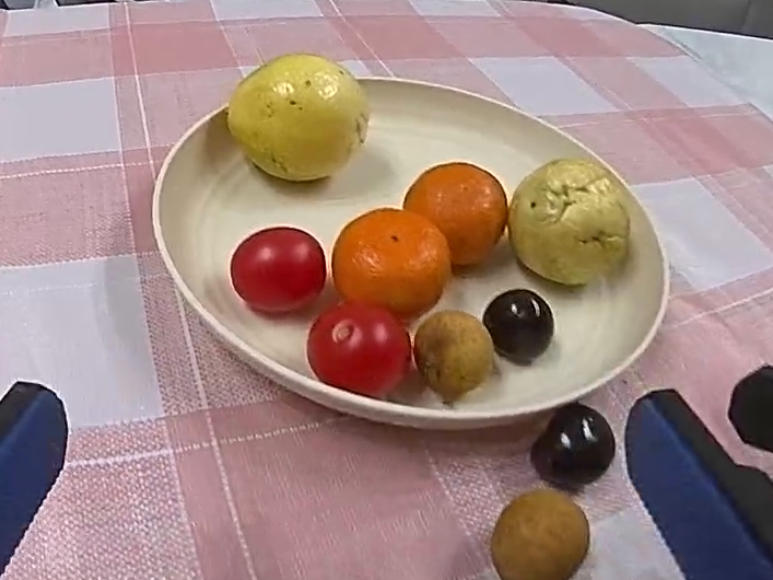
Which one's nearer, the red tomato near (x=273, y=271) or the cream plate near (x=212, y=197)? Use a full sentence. Between the red tomato near (x=273, y=271) and the cream plate near (x=212, y=197), the lens is nearest to the red tomato.
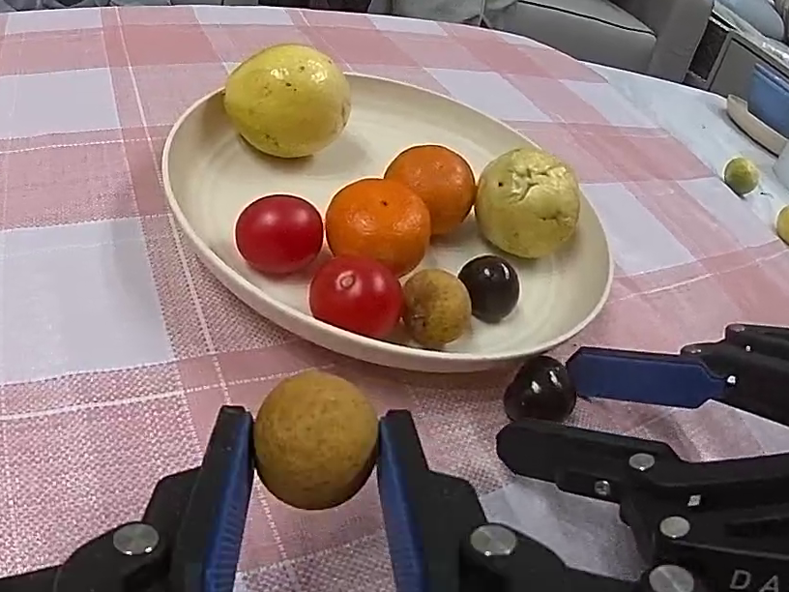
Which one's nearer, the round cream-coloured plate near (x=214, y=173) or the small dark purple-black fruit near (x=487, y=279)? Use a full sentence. Between the round cream-coloured plate near (x=214, y=173) and the small dark purple-black fruit near (x=487, y=279), the lens is nearest to the small dark purple-black fruit.
